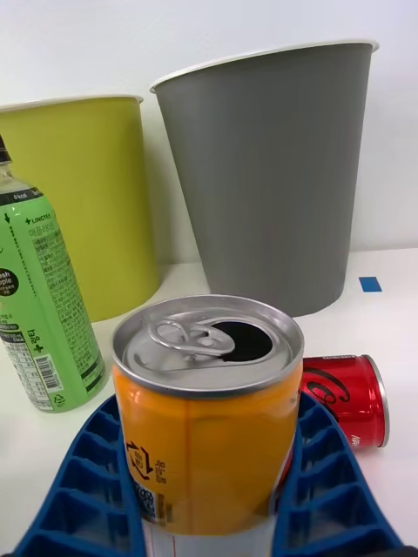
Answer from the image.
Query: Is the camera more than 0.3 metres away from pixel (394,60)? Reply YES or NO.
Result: YES
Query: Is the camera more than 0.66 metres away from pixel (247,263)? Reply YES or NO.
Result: NO
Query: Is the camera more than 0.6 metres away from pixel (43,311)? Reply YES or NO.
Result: NO
